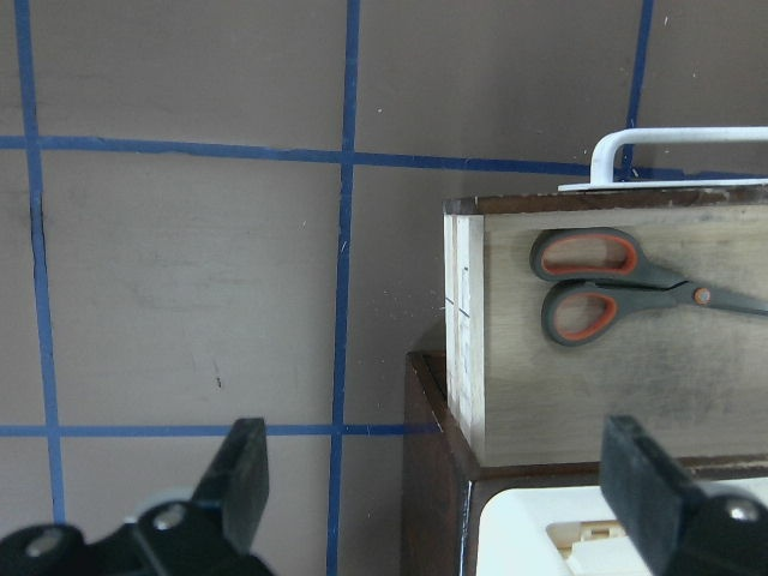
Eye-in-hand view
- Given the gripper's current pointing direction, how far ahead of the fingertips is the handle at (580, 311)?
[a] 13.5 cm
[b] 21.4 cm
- [b]
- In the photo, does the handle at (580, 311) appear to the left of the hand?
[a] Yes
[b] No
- [b]
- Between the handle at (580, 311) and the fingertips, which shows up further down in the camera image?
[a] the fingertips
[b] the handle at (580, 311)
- [a]
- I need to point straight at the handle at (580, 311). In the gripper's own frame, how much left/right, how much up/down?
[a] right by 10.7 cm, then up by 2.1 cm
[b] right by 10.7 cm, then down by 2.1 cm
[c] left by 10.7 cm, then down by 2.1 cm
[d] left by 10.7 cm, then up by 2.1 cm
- [b]
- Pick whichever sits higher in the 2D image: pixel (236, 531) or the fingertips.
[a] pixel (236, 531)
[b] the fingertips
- [b]
